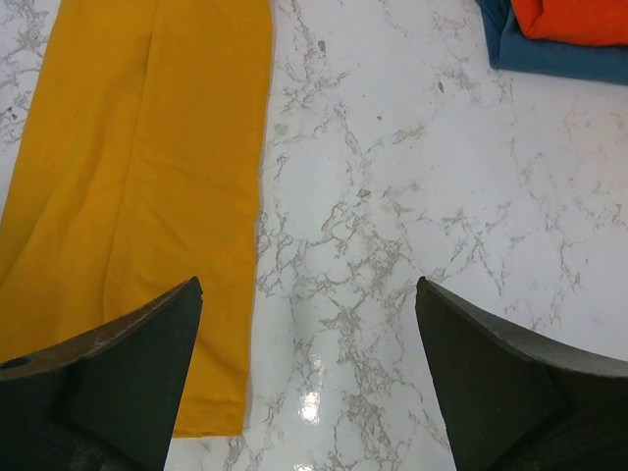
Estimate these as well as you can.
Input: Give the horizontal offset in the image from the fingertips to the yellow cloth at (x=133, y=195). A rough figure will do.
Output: 14cm to the left
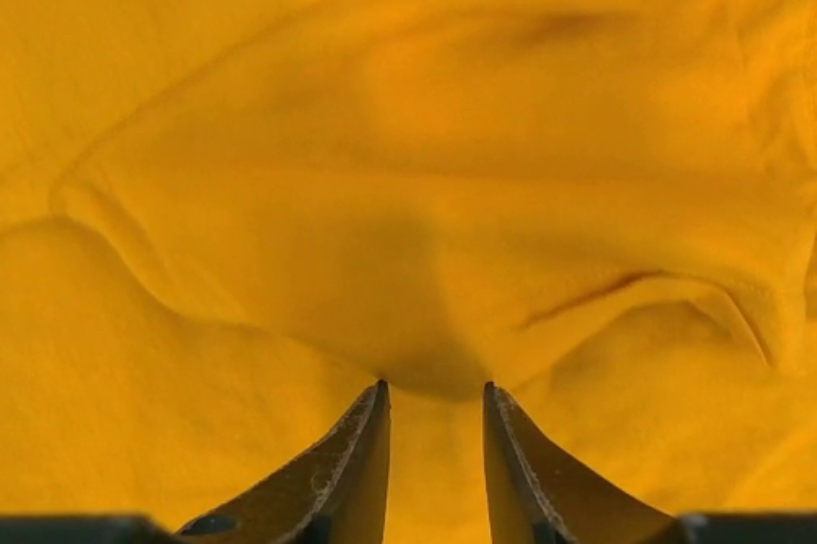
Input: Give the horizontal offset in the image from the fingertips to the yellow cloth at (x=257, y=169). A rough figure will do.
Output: 4cm to the left
